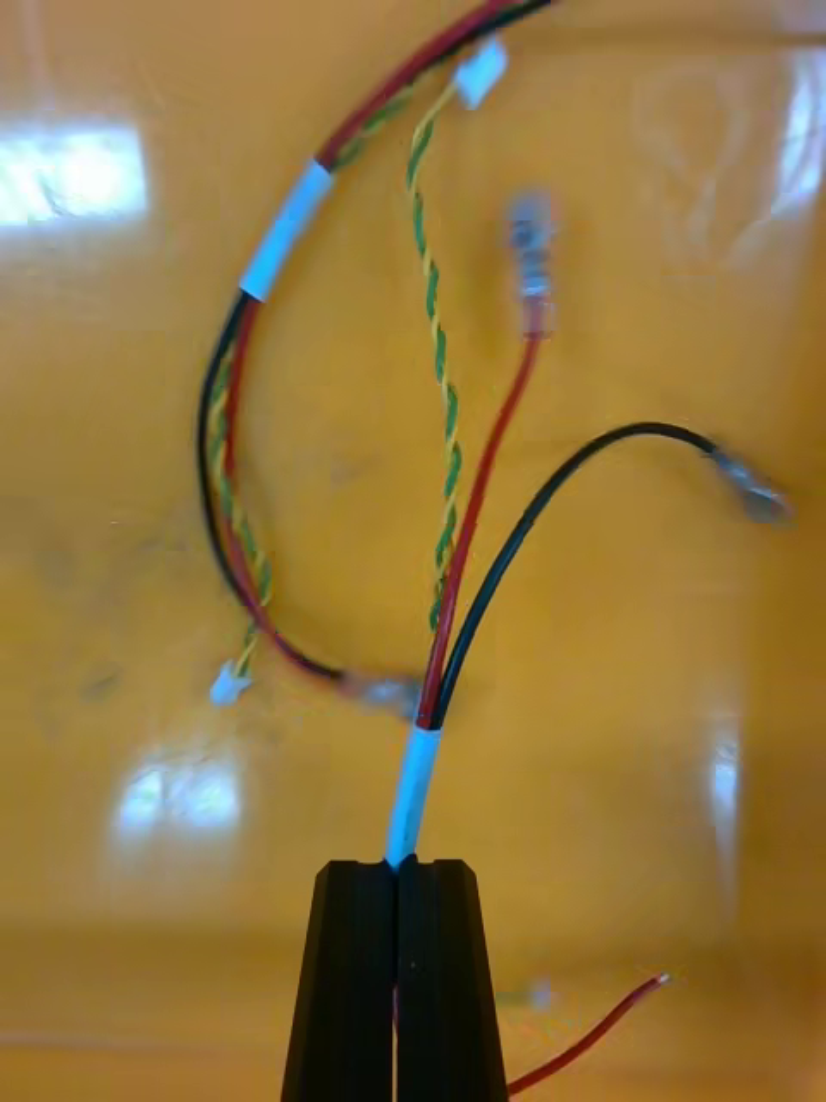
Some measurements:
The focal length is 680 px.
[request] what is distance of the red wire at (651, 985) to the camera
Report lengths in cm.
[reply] 16
